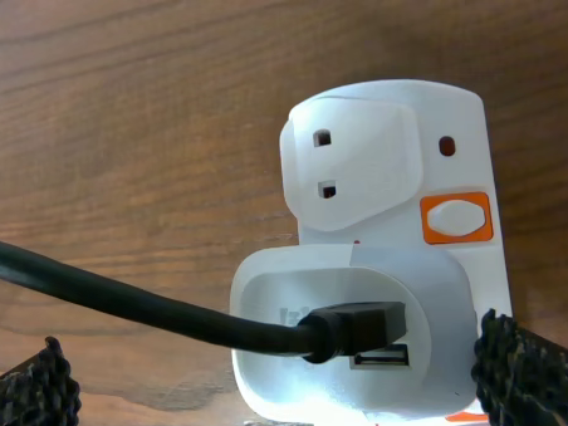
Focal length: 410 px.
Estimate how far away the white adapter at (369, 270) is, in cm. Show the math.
Real size ≈ 10.7 cm
Edges: (365, 84), (374, 421)
Size in the image = √((374 − 365)² + (421 − 84)²) = 337 px
Depth = focal length × real size / size in the image = 410 × 10.7 / 337 = 13.0 cm
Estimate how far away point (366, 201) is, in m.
0.135
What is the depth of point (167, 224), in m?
0.202
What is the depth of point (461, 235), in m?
0.128
